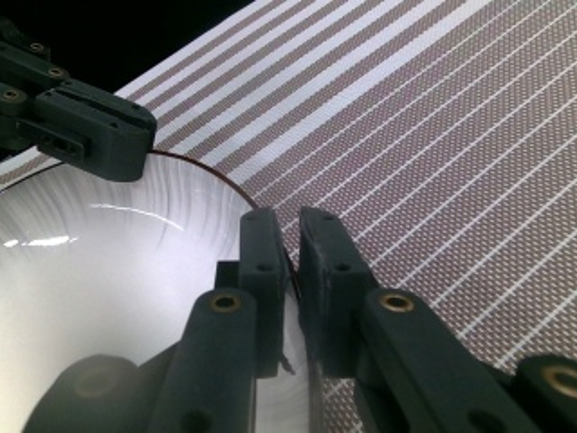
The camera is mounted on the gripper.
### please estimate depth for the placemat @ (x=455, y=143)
0.183 m

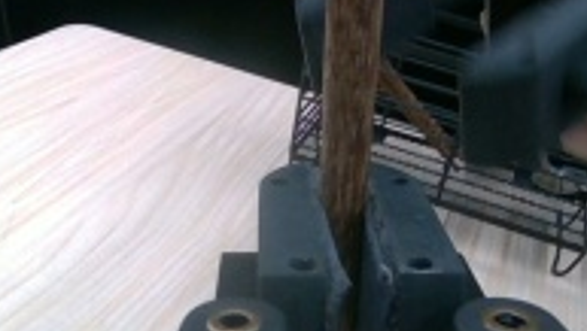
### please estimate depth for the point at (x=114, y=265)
0.375 m

